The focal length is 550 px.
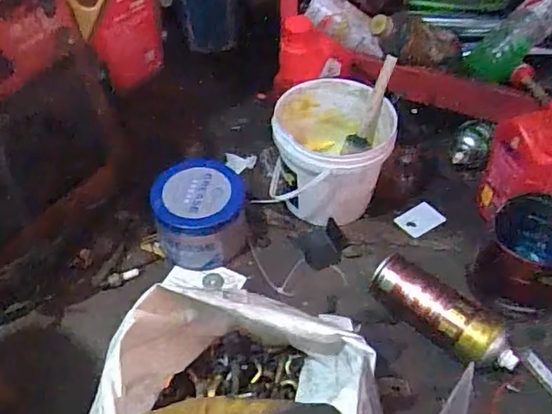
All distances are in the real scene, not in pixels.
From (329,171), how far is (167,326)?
30.4 centimetres

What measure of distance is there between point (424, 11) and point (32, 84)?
0.620m

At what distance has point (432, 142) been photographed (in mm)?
811

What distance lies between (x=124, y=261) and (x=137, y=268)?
2.5cm

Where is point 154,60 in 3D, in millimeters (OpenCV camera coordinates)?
(-220, -265, 1007)

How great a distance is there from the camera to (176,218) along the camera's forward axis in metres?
0.704

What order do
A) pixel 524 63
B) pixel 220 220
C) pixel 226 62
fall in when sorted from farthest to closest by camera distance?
pixel 226 62, pixel 524 63, pixel 220 220

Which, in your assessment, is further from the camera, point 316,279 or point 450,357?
point 316,279

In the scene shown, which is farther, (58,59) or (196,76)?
(196,76)

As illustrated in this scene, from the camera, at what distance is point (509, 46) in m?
0.815

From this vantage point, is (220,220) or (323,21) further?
(323,21)

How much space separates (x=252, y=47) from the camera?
100.1 cm

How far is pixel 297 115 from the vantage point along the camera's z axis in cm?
81.1

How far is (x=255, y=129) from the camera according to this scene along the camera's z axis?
36.42 inches

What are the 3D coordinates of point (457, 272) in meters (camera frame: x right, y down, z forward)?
(0.243, 0.088, 0.742)

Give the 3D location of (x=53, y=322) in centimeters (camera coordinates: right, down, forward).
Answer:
(-28.6, 14.8, 71.2)

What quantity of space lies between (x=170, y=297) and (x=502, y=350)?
0.396 m

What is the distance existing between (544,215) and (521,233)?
0.114 feet

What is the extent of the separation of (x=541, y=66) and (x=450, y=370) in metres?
0.497

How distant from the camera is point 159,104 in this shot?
104.3cm

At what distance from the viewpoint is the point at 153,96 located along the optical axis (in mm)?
1046

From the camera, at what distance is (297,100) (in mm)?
797

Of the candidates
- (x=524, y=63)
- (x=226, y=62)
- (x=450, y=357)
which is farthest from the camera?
(x=226, y=62)
